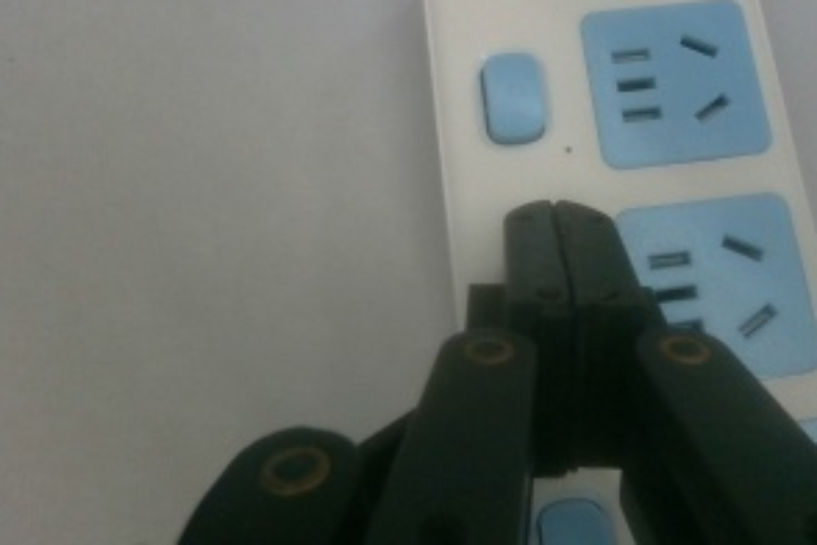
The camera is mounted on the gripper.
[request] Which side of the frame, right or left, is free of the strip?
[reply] left
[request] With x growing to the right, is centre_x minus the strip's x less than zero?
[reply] yes
